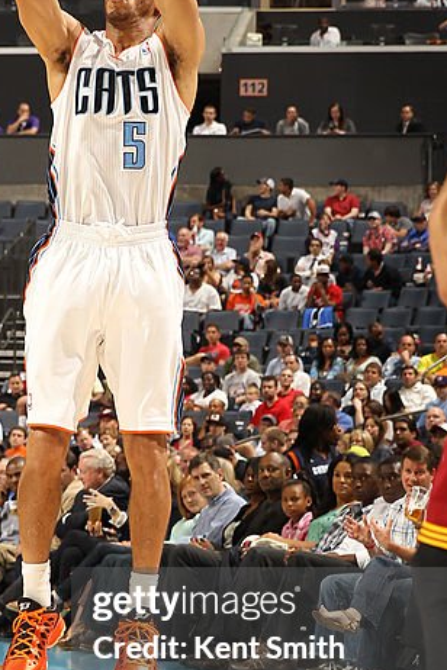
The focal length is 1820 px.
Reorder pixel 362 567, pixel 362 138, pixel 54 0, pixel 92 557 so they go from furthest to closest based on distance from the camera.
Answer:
pixel 362 138, pixel 92 557, pixel 362 567, pixel 54 0

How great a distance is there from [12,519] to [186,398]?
3.98m

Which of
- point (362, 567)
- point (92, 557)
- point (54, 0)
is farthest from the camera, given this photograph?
point (92, 557)

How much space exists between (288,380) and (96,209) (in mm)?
10012

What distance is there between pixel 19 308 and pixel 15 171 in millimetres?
5464

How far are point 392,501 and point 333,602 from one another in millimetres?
662

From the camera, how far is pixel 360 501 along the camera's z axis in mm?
10140

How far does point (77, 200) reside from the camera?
19.9 ft

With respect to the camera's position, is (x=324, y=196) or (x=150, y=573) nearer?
(x=150, y=573)

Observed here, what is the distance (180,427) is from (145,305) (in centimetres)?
816

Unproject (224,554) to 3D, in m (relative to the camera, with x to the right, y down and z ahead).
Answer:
(0.00, 1.28, 10.60)

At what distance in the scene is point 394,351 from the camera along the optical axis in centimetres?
1736

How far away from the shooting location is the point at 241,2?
2900cm

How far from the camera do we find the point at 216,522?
11.2 metres

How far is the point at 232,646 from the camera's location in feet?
35.9

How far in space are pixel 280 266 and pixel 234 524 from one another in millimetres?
10463

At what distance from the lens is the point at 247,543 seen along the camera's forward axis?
34.4 ft

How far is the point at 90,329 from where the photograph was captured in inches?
236

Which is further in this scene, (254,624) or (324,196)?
(324,196)

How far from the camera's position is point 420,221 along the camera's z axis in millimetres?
21671

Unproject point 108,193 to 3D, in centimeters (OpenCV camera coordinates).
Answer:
(-38, -47, 605)

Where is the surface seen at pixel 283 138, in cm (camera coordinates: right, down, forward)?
(85, -278, 2580)
